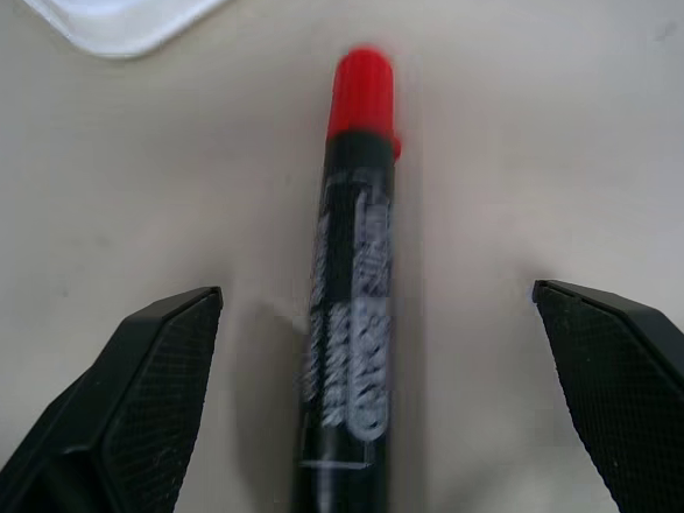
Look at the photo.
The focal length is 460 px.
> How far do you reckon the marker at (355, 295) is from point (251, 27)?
About 0.096 m.
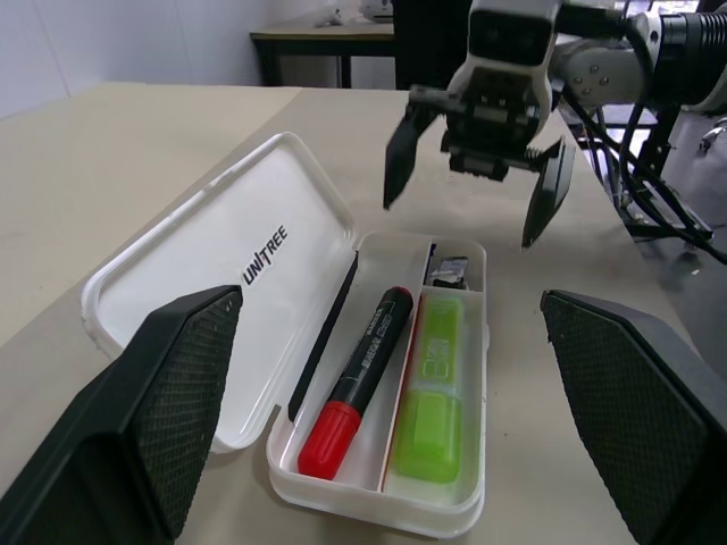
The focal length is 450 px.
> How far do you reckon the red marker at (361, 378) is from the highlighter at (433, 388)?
About 0.034 m.
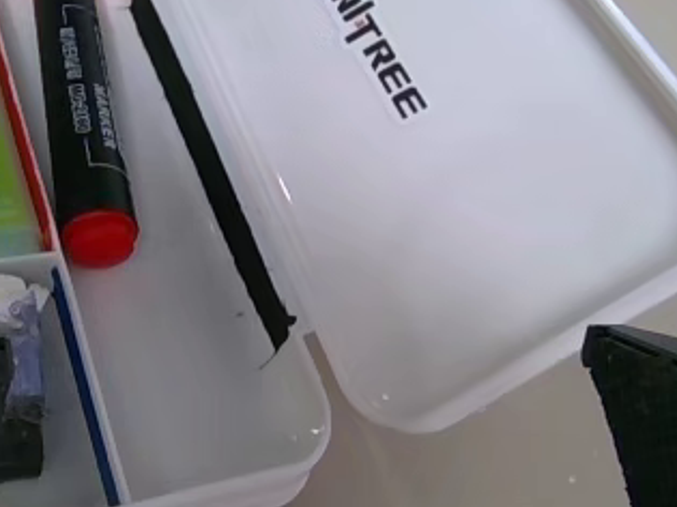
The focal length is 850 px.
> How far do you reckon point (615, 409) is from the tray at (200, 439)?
About 0.106 m.
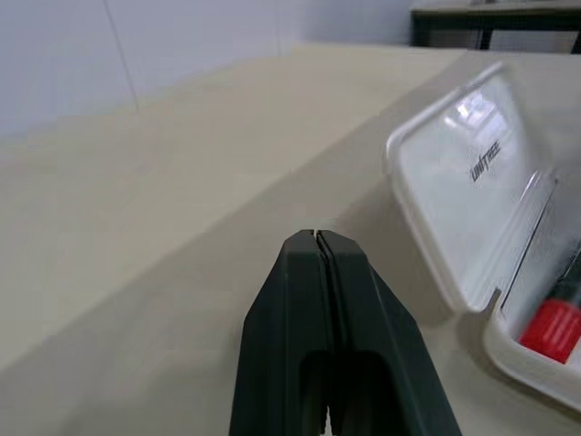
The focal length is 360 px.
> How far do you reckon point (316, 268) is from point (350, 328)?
About 0.015 m.
